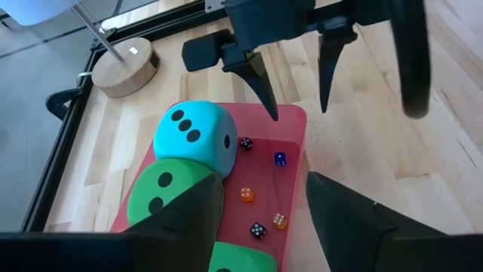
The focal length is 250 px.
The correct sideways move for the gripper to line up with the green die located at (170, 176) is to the left.
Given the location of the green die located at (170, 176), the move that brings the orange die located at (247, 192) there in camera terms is 8.1 centimeters left, 2.6 centimeters up and 4.5 centimeters back.
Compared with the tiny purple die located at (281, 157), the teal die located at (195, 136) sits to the left in the photo.
